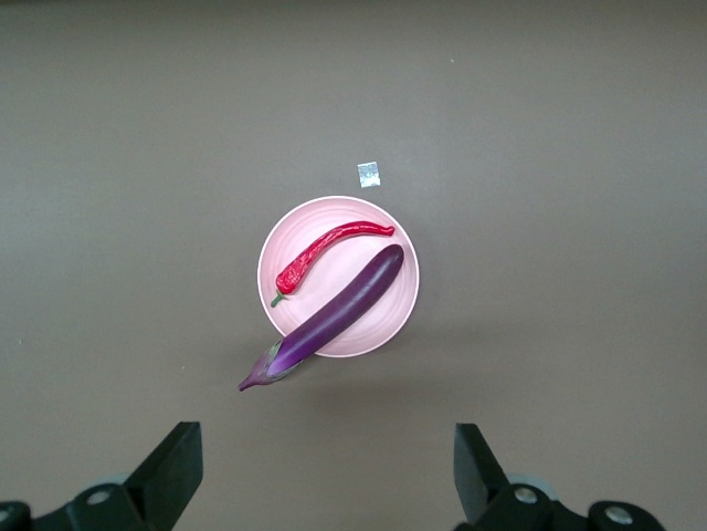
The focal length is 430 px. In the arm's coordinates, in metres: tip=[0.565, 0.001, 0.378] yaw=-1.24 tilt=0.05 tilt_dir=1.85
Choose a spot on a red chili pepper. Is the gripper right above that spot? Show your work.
Red chili pepper: at (293, 273)
Going straight down, the gripper lands at: (362, 300)
Gap right in the picture: about -0.084 m
Gap up in the picture: about 0.029 m
Picture right, in the arm's axes = (cos(yaw), sin(yaw)) = (cos(-1.24), sin(-1.24)) = (0.325, -0.946)
Picture up, in the arm's axes = (-sin(yaw), cos(yaw)) = (0.946, 0.325)
Move = gap right * picture right + gap up * picture up = -0.084 * (0.325, -0.946) + 0.029 * (0.946, 0.325) = (0.000, 0.089) m
Target = tip + move = (0.565, 0.001) + (0.000, 0.089) = (0.565, 0.090) m
Distance to move = sqrt(0.000^2 + 0.089^2) = 0.089 m
Lined up (within 0.02 m)? 0.089 >= 0.02, so no
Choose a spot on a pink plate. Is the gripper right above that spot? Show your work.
Pink plate: at (313, 218)
Going straight down, the gripper lands at: (362, 300)
Gap right in the picture: about -0.060 m
Gap up in the picture: about 0.096 m
Picture right, in the arm's axes = (cos(yaw), sin(yaw)) = (cos(-1.24), sin(-1.24)) = (0.325, -0.946)
Picture up, in the arm's axes = (-sin(yaw), cos(yaw)) = (0.946, 0.325)
Move = gap right * picture right + gap up * picture up = -0.060 * (0.325, -0.946) + 0.096 * (0.946, 0.325) = (0.071, 0.088) m
Target = tip + move = (0.565, 0.001) + (0.071, 0.088) = (0.636, 0.089) m
Distance to move = sqrt(0.071^2 + 0.088^2) = 0.113 m
Lined up (within 0.02 m)? 0.113 >= 0.02, so no
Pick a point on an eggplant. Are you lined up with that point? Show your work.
Eggplant: at (371, 282)
Going straight down, the gripper lands at: (362, 300)
Gap right in the picture: about 0.011 m
Gap up in the picture: about 0.020 m
Picture right, in the arm's axes = (cos(yaw), sin(yaw)) = (cos(-1.24), sin(-1.24)) = (0.325, -0.946)
Picture up, in the arm's axes = (-sin(yaw), cos(yaw)) = (0.946, 0.325)
Move = gap right * picture right + gap up * picture up = 0.011 * (0.325, -0.946) + 0.020 * (0.946, 0.325) = (0.022, -0.004) m
Target = tip + move = (0.565, 0.001) + (0.022, -0.004) = (0.587, -0.003) m
Distance to move = sqrt(0.022^2 + (-0.004)^2) = 0.022 m
Lined up (within 0.02 m)? 0.022 >= 0.02, so no
